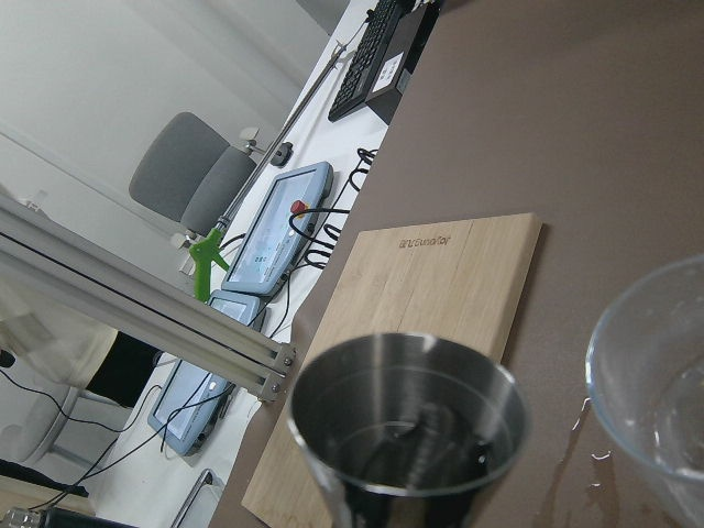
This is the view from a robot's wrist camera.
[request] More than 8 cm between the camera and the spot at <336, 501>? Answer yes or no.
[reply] yes
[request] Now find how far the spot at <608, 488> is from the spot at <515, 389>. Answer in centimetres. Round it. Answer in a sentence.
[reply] I'd say 17 cm.
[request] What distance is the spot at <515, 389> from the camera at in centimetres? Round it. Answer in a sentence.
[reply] The depth is 19 cm.
